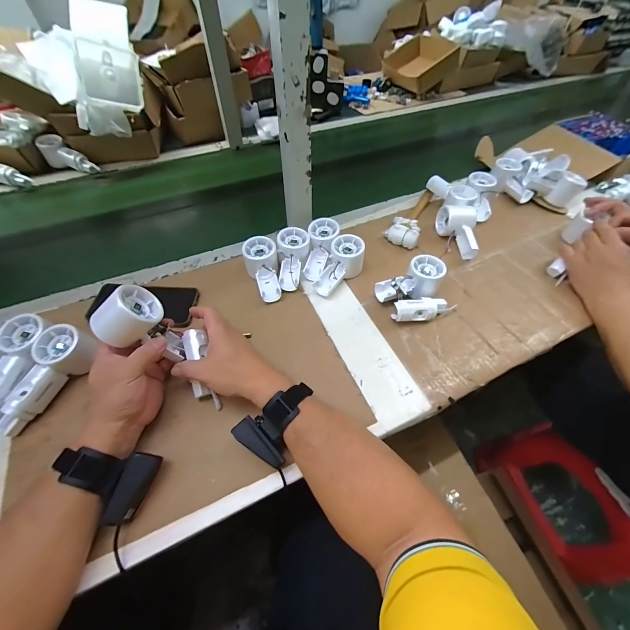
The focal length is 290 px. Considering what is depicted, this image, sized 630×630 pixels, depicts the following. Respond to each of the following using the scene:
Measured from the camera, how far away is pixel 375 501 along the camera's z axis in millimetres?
285

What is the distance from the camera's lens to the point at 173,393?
1.357 ft

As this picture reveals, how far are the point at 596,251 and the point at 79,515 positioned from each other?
0.807 m

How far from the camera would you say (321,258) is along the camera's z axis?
1.848ft

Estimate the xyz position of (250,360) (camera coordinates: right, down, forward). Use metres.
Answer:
(-0.082, 0.059, 0.374)

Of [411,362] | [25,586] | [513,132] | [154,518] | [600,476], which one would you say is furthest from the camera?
[513,132]

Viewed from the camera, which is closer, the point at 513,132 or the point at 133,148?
the point at 133,148

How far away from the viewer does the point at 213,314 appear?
1.271ft

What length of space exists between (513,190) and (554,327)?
36.9cm

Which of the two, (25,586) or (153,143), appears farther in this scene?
(153,143)

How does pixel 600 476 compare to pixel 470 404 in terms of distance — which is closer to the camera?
pixel 600 476

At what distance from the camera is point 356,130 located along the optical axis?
1.049 metres

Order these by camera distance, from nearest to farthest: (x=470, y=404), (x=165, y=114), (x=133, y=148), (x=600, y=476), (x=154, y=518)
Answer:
(x=154, y=518) → (x=600, y=476) → (x=133, y=148) → (x=165, y=114) → (x=470, y=404)

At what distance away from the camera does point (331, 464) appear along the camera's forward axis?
0.303 meters

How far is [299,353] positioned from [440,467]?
44.5cm

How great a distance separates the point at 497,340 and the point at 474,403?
741 millimetres

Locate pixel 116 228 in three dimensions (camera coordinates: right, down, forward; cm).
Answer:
(-55.3, -24.1, 81.7)

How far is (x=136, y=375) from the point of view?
342 millimetres

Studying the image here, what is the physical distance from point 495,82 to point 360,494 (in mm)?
1646

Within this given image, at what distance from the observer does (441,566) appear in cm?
23.4

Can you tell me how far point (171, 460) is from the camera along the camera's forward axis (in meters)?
0.369

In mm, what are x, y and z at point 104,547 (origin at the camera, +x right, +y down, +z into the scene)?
(-228, 252, 317)

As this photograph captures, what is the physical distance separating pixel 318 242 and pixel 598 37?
5.516ft
